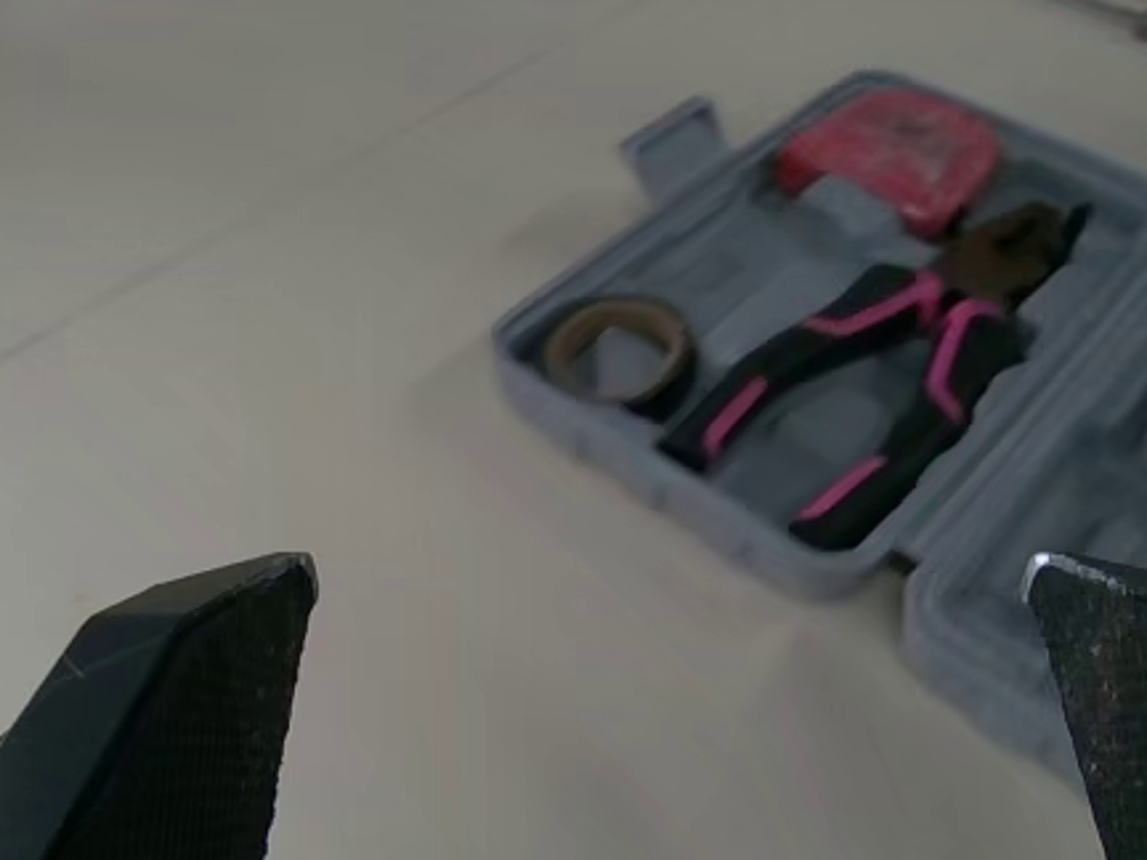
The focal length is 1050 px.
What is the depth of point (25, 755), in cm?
6.3
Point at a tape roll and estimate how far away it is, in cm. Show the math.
Pixel: (657, 322)
Endpoints: (554, 329), (694, 372)
Size in pixels = √((694 - 554)² + (372 - 329)²) = 146 px
Physical size ≈ 4.0 cm
Distance from the camera = focal length · physical size / size in pixels = 1050 · 4.0 / 146 = 28.8 cm
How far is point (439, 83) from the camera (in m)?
0.409
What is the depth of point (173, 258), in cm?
34.5
